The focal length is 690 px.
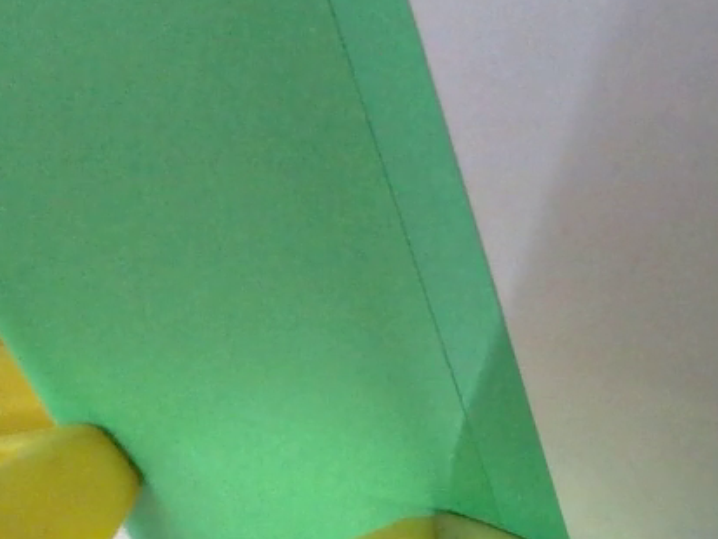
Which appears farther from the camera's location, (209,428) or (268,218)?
(209,428)

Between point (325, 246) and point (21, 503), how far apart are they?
0.202 ft

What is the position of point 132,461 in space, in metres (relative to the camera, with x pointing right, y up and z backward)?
(-0.039, -0.033, -0.121)

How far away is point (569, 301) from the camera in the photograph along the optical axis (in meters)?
0.06

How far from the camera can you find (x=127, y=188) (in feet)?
0.28

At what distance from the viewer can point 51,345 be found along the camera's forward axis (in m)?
0.11

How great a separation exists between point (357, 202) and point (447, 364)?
0.02 metres

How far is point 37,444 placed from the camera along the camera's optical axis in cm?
10.6

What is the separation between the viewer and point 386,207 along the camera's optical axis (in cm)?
6.5

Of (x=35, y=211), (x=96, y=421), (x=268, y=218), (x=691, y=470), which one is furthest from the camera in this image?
(x=96, y=421)

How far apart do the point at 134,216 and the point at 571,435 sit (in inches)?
2.32

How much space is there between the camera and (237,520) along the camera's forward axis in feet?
0.37

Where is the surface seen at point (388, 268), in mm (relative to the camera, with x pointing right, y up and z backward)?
(3, 0, -69)

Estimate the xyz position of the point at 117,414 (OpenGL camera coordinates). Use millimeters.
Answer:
(-40, -24, -116)

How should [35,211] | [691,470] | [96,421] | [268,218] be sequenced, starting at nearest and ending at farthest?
1. [691,470]
2. [268,218]
3. [35,211]
4. [96,421]

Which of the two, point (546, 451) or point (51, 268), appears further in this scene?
point (51, 268)

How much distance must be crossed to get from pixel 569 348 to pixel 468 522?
0.04 meters

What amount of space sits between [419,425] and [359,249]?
0.02 m

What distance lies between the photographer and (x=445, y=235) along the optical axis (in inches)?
2.44

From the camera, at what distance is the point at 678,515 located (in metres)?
0.06

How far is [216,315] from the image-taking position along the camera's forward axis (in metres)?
0.09

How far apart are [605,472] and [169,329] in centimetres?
6.2

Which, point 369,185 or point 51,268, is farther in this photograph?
point 51,268
